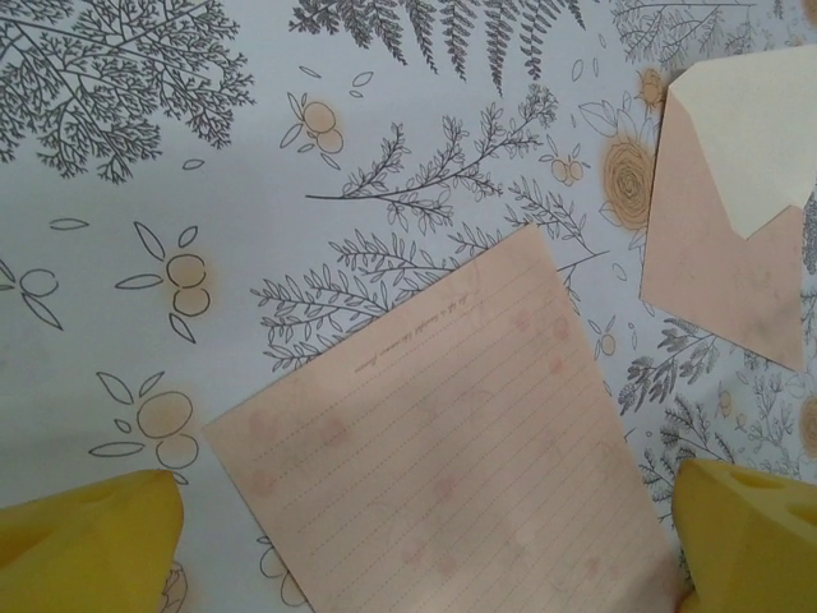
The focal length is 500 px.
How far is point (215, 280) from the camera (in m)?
0.13
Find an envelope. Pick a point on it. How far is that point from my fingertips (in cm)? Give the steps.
Where the fingertips would meet: at (422, 489), depth ~ 9.4 cm
Envelope: at (735, 166), depth ~ 28.3 cm
Ahead = object depth - fingertip depth = 28.3 - 9.4 = 18.9 cm
Right of the fingertips ~ 18.4 cm
Down from the fingertips ~ -11.5 cm
Distance = sqrt(ahead**2 + right**2 + down**2) = sqrt(18.9**2 + 18.4**2 + (-11.5)**2) = 28.8 cm
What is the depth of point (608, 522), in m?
0.21
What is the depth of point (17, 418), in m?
0.11
